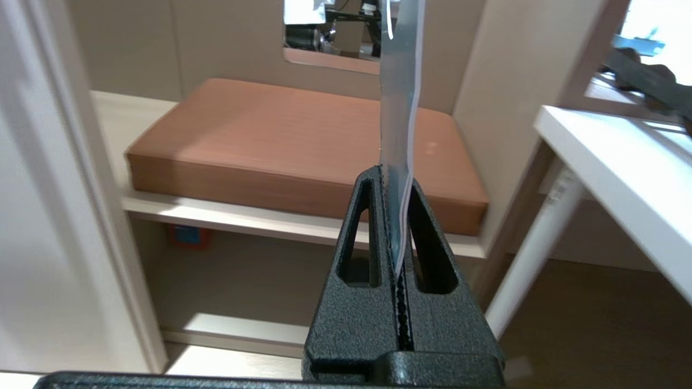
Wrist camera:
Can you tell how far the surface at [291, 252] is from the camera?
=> 106.6 cm
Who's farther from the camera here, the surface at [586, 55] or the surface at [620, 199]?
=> the surface at [586, 55]
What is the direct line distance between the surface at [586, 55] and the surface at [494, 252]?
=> 34.6 cm
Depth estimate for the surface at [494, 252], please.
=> 65.5 cm
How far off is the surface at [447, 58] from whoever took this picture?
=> 95.2 cm
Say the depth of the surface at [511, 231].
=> 62.5 cm
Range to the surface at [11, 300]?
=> 64.9 cm
